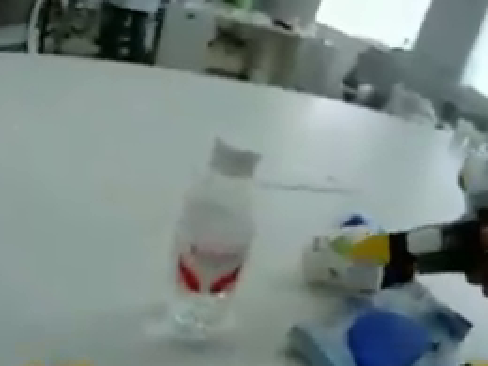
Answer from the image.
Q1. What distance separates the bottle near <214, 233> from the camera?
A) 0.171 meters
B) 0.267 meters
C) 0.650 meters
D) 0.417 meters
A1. B

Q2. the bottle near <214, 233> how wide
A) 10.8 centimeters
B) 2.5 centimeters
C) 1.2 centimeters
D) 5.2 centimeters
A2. D

